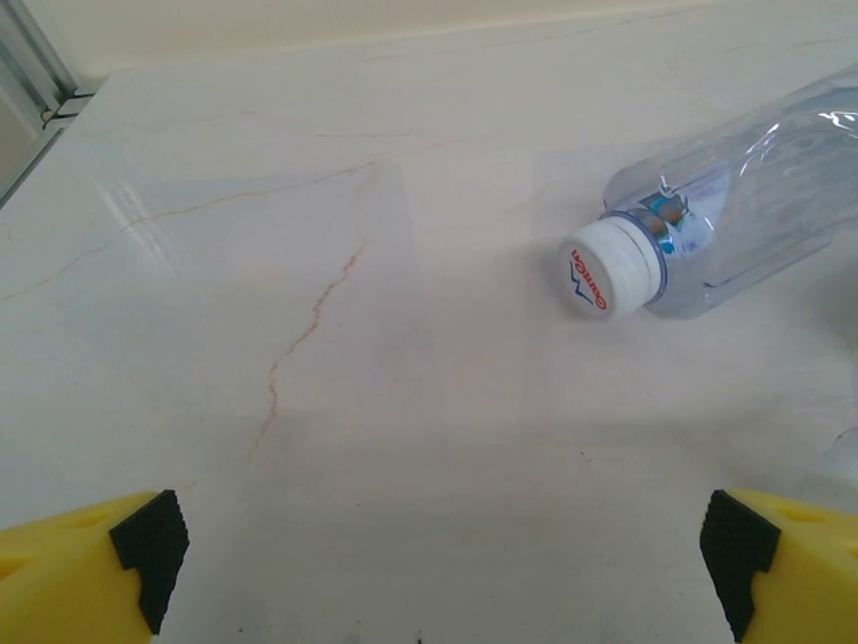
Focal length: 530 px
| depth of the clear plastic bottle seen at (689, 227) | 16 cm |
